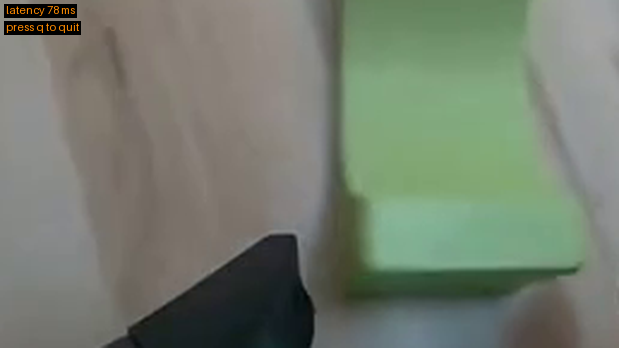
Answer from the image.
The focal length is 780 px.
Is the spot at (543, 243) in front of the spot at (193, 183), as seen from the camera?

yes

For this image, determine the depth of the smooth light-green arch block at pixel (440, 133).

0.129 metres

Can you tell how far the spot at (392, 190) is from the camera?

0.124 metres

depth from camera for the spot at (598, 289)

0.127 metres

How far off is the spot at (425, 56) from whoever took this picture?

0.130 metres

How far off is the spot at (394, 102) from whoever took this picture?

0.130 metres

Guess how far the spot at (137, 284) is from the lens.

0.125 metres

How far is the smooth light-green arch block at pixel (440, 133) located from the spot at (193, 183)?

0.041 metres

